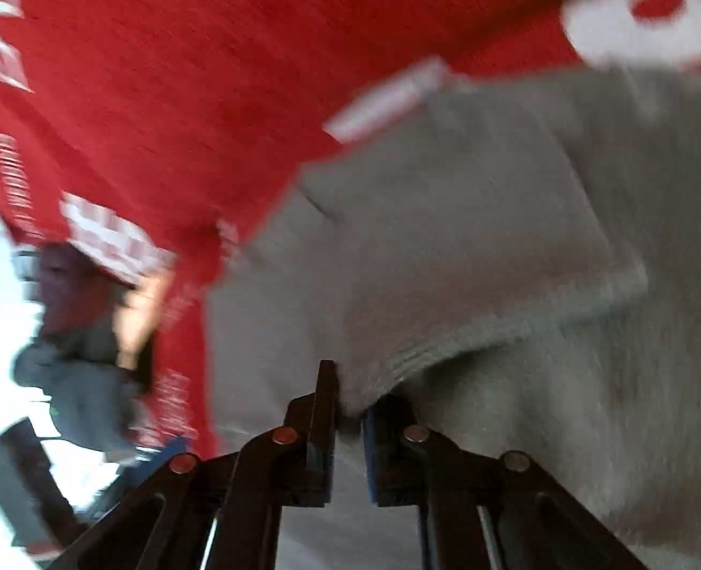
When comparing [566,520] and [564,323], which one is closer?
[566,520]

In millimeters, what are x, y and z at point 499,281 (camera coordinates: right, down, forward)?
(54, -1, 112)

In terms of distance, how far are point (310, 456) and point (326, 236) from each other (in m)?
0.17

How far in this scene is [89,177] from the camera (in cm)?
32.6

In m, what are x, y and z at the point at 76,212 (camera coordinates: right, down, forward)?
(-0.473, -0.127, 0.416)

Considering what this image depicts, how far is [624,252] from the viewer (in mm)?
77

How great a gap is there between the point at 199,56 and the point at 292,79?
60 mm

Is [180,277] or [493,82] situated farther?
[180,277]

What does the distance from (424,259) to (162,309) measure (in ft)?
2.17

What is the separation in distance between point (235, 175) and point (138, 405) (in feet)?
2.66

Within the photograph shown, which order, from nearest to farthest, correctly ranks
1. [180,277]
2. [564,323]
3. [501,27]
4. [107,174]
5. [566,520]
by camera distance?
[566,520] → [564,323] → [501,27] → [107,174] → [180,277]

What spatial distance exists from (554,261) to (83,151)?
395 millimetres

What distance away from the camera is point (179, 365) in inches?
20.81

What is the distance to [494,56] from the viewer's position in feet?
0.45

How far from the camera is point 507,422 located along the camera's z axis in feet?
0.33

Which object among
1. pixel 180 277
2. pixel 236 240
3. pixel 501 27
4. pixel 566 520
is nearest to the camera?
pixel 566 520

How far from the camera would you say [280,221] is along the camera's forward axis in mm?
275

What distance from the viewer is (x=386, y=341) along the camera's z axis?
0.492ft

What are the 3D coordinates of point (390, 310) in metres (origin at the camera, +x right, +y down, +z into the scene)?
(0.019, 0.012, 0.152)

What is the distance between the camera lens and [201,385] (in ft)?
1.51

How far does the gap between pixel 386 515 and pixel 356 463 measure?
36 millimetres

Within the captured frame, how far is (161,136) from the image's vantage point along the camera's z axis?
211 millimetres

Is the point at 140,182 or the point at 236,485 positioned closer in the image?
the point at 236,485
